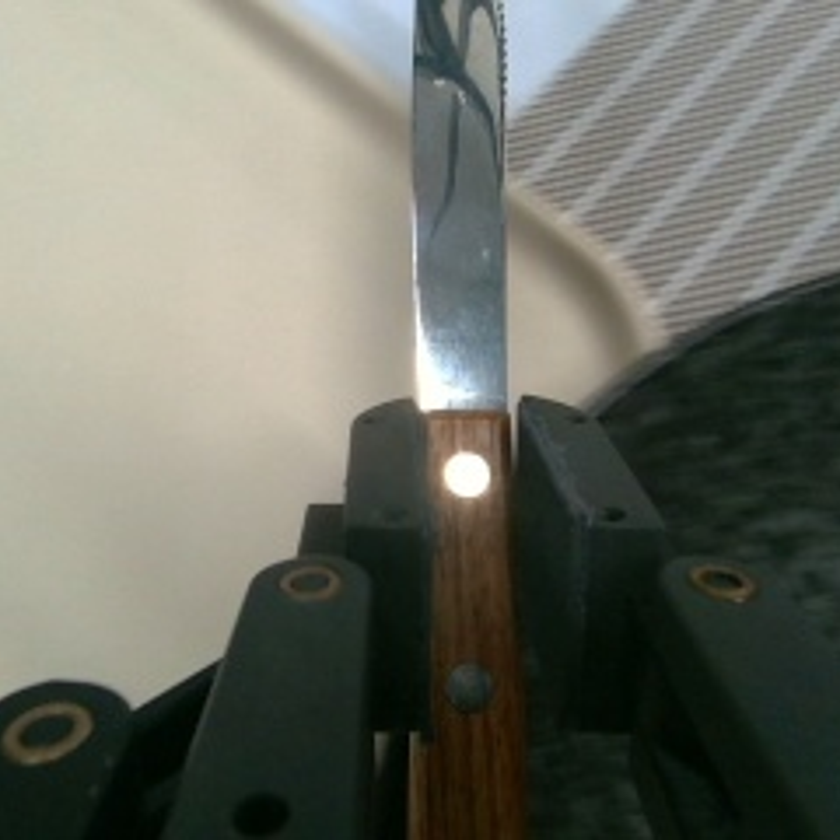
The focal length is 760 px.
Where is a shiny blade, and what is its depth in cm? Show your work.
Position in the image: (474, 166)
Opposite edges: (414, 204), (502, 204)
Size in pixels = 502 - 414 = 88 px
Real size ≈ 1.1 cm
Distance = focal length × real size / size in pixels = 760 × 1.1 / 88 = 9.5 cm
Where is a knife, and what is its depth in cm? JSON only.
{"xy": [467, 761], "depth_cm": 8.0}
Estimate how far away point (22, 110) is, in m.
0.177
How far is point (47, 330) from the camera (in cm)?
16.3
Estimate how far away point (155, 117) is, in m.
0.172
